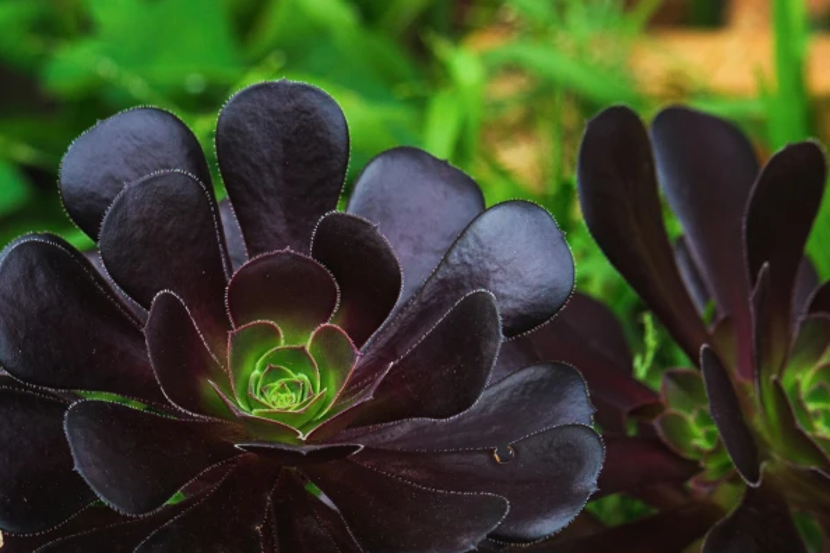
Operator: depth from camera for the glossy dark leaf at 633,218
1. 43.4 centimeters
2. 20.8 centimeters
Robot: 1.
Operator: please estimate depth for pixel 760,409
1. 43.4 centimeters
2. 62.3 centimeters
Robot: 1.
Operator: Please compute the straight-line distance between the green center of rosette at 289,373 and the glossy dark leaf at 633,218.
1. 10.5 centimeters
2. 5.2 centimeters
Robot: 1.
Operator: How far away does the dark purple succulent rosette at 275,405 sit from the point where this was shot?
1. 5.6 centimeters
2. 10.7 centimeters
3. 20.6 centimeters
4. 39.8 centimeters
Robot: 4.
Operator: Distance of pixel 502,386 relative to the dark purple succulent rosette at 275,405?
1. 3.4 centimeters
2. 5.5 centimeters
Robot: 2.
